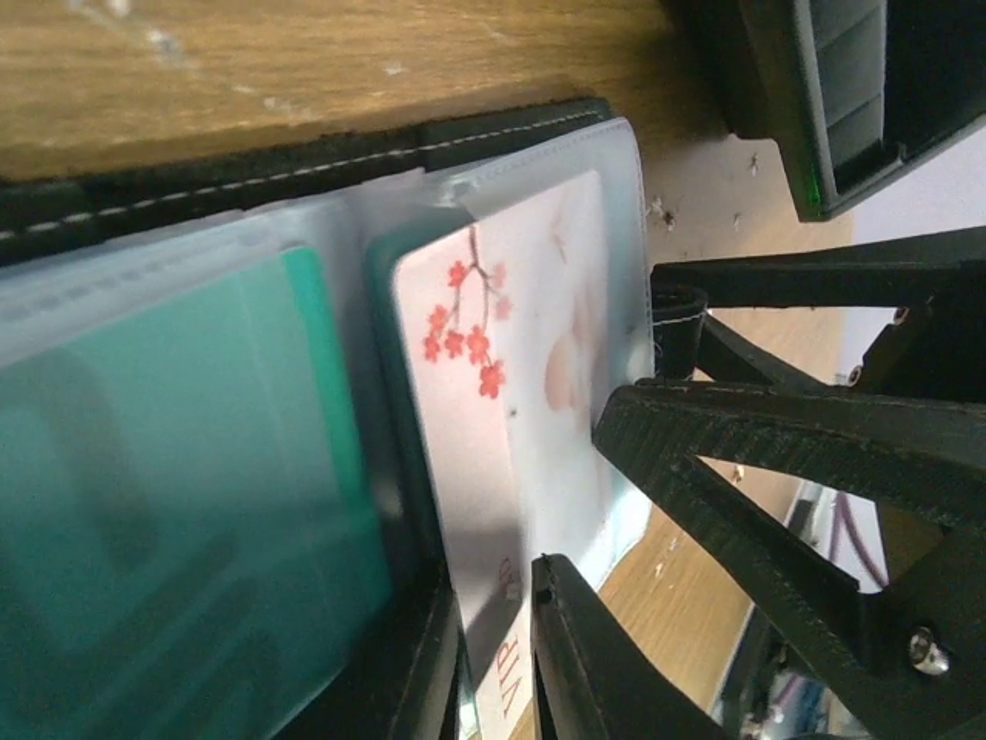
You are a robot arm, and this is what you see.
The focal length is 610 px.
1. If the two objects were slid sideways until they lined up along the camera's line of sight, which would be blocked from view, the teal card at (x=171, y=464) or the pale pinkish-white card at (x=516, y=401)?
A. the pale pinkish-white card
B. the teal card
A
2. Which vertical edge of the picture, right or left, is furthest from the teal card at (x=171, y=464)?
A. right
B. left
A
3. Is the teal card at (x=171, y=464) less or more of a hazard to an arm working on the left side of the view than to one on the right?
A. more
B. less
A
